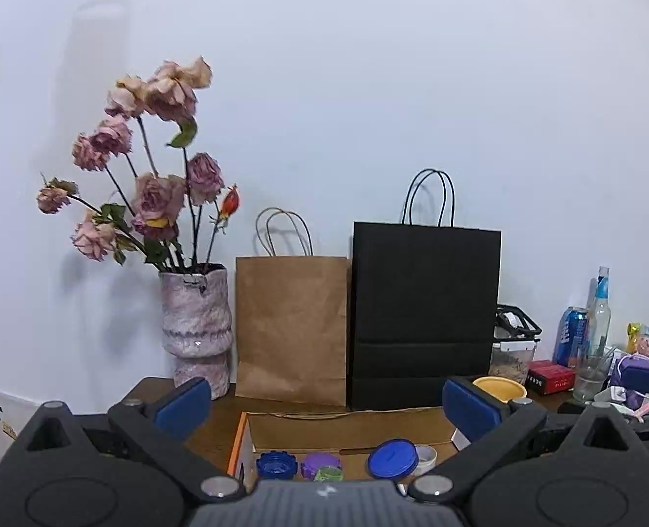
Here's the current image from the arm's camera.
Q1. hey which is further back, the point at [79, 243] or the point at [584, 185]
A1. point at [584, 185]

Q2. Tell me how far into the scene the point at [541, 135] sits, measured from the camera. Use cm. Just the number.
A2. 66.0

Q3. How far from the camera would you say the point at [452, 30] is? Use cm. Just the number.
A3. 63.3

Q4. Distance of the point at [625, 393] from the lens? Use cm. Just the number.
A4. 49.2

Q5. What's the difference between how far the point at [228, 245] is and how far the point at [149, 176] is from the camera? Use cm. Just the number.
A5. 22.1

